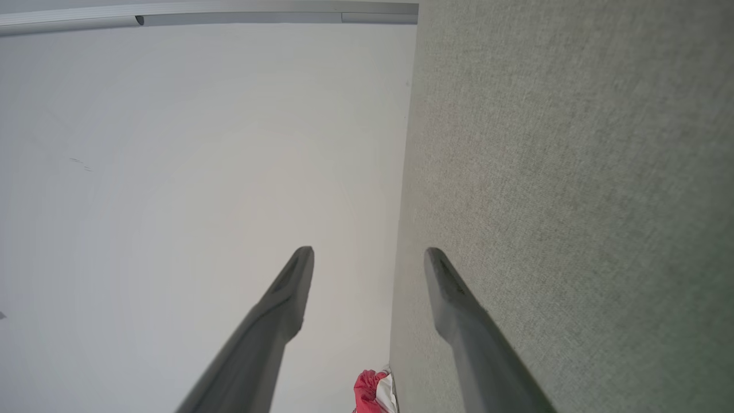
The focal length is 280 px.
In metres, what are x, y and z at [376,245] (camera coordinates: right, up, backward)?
(0.029, -0.106, -0.771)

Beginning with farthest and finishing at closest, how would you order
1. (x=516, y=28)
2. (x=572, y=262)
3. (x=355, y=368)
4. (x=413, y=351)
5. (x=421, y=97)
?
(x=355, y=368), (x=413, y=351), (x=421, y=97), (x=516, y=28), (x=572, y=262)

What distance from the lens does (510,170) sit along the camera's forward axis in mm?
159

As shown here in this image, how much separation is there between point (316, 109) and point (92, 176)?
19.05 inches

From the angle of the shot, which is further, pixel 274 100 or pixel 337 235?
pixel 337 235

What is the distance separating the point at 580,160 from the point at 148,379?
1.227 metres

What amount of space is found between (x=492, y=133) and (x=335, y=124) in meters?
0.463

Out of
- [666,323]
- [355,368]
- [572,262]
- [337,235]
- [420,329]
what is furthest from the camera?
[355,368]

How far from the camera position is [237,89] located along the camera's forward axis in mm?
530

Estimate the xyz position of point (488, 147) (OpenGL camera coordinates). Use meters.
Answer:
(0.077, 0.037, -0.177)

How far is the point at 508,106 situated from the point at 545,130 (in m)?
0.031

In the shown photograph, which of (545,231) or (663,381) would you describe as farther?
(545,231)

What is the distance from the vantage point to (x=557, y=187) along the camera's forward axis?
5.10 inches

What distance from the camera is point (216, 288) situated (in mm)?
751

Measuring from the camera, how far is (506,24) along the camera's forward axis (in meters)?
0.156

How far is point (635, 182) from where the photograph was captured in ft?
0.317

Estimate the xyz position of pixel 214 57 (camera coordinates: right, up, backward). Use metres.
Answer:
(-0.269, 0.266, -0.498)

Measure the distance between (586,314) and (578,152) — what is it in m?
0.069

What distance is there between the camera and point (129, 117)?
524 millimetres

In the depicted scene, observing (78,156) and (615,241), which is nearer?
(615,241)

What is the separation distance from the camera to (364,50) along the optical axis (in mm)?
534

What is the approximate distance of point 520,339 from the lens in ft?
0.524

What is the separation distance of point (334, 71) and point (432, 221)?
40.6 cm
